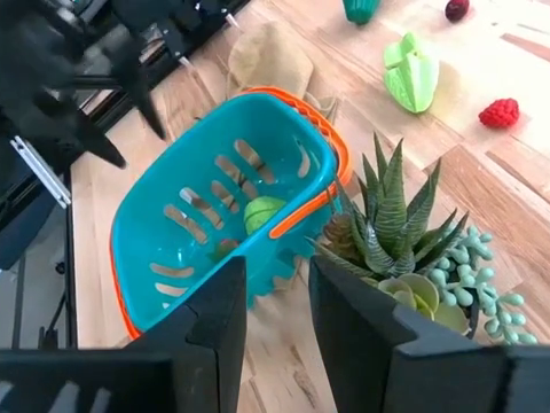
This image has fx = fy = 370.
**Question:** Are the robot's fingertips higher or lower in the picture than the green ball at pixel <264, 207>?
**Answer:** The robot's fingertips are lower in the picture.

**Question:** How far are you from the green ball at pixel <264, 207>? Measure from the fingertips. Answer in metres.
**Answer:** 0.241 m from the fingertips.

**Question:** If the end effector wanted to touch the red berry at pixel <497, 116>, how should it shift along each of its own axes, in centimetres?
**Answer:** Measured from the fingertips in gripper coordinates, the red berry at pixel <497, 116> lies 19.2 cm to the right, 2.0 cm up and 20.9 cm forward.

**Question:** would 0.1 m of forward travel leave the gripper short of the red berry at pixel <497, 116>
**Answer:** yes

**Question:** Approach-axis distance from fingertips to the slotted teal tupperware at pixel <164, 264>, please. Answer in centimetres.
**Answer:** 26.1 cm or so.

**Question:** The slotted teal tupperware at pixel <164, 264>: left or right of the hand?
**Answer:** Should be left.

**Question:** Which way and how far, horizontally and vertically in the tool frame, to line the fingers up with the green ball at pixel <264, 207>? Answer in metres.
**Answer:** Aligning the claw with the green ball at pixel <264, 207> in the gripper's frame takes 0.006 m to the right and 0.066 m down.

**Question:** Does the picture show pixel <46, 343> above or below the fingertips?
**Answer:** In the picture, pixel <46, 343> is below the fingertips.

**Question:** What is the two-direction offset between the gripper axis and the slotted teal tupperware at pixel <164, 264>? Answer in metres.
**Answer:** Shift 0.100 m to the left and 0.144 m down.

